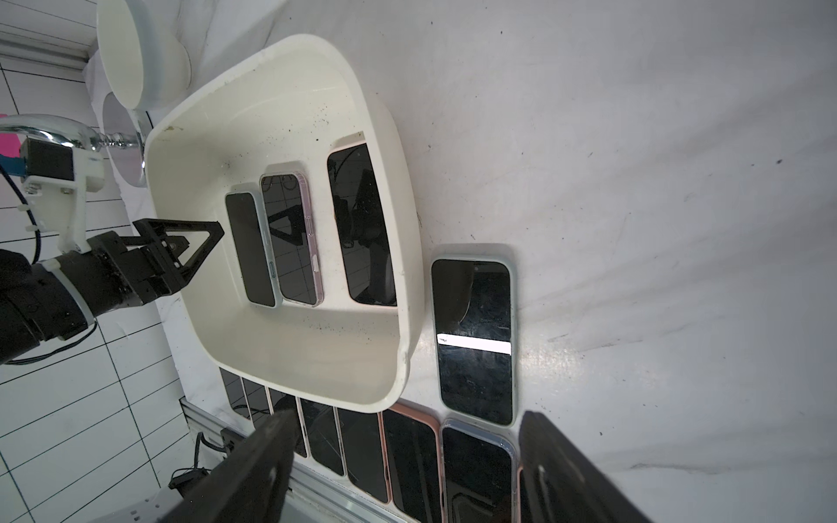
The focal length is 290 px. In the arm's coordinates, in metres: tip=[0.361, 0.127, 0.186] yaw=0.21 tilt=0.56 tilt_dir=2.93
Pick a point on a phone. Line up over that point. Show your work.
Phone: pixel (286, 195)
Going straight down, the gripper lands at: (512, 285)
Offset right in the image ≈ -0.255 m
Offset up in the image ≈ 0.060 m
Image right, in the arm's axes = (cos(yaw), sin(yaw)) = (cos(0.21), sin(0.21)) = (0.978, 0.208)
Image up, in the arm's axes = (-sin(yaw), cos(yaw)) = (-0.208, 0.978)
Move = offset right · image right + offset up · image up = -0.255 · (0.978, 0.208) + 0.060 · (-0.208, 0.978) = (-0.262, 0.006) m
Goal = tip + move = (0.361, 0.127) + (-0.262, 0.006) = (0.099, 0.133) m
Length of the move = √((-0.262)² + 0.006²) = 0.262 m
Lined up before the move (within 0.02 m)? 0.262 ≥ 0.02, so no
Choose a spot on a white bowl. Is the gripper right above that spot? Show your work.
White bowl: pixel (289, 106)
Going straight down, the gripper lands at: (512, 285)
Offset right in the image ≈ -0.234 m
Offset up in the image ≈ 0.146 m
Image right, in the arm's axes = (cos(yaw), sin(yaw)) = (cos(0.21), sin(0.21)) = (0.978, 0.208)
Image up, in the arm's axes = (-sin(yaw), cos(yaw)) = (-0.208, 0.978)
Move = offset right · image right + offset up · image up = -0.234 · (0.978, 0.208) + 0.146 · (-0.208, 0.978) = (-0.259, 0.094) m
Goal = tip + move = (0.361, 0.127) + (-0.259, 0.094) = (0.102, 0.221) m
Length of the move = √((-0.259)² + 0.094²) = 0.276 m
Lined up (within 0.02 m)? 0.276 ≥ 0.02, so no
